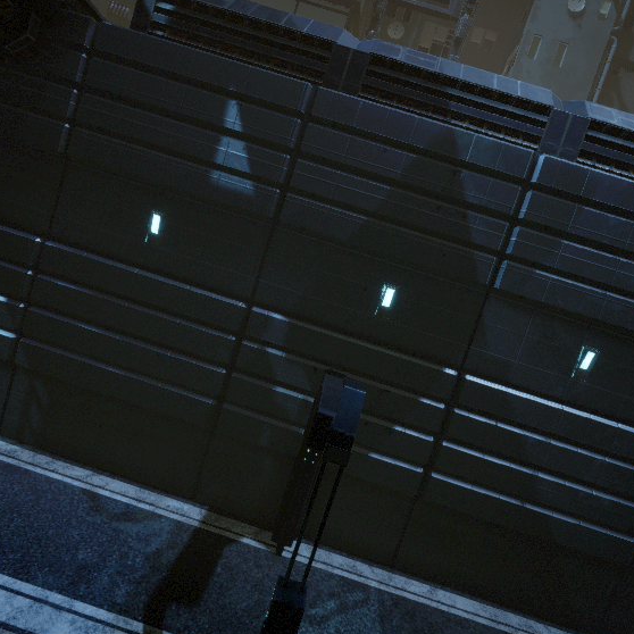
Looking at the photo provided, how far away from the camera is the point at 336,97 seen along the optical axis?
9.36 meters

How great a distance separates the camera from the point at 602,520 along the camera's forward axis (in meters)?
9.58

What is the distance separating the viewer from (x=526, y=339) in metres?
9.63

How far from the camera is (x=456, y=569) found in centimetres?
1013

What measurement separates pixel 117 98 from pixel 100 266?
4504 mm

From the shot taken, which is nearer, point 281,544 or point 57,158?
point 281,544

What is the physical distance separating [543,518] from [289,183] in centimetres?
1126

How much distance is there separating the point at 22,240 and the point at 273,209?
7.01 metres

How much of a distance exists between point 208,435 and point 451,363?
7.08m

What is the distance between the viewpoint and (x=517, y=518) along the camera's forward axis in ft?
31.9

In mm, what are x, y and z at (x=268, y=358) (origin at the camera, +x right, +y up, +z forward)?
(-1304, -1130, 9894)

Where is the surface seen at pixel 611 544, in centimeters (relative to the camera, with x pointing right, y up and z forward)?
(791, -611, 959)

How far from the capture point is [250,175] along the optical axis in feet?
31.7

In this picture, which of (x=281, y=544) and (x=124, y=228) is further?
(x=124, y=228)

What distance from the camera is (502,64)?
932 inches

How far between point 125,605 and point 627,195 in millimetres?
14530

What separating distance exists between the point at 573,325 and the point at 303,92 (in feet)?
30.6

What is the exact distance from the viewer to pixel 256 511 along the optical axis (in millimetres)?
10409

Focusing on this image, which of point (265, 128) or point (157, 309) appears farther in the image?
point (157, 309)

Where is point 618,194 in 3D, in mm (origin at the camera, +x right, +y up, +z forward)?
(7609, 3076, 9052)

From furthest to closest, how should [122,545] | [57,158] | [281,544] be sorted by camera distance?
[57,158] → [281,544] → [122,545]

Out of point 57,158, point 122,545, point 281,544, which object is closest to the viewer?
point 122,545

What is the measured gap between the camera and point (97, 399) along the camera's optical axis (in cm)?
1052
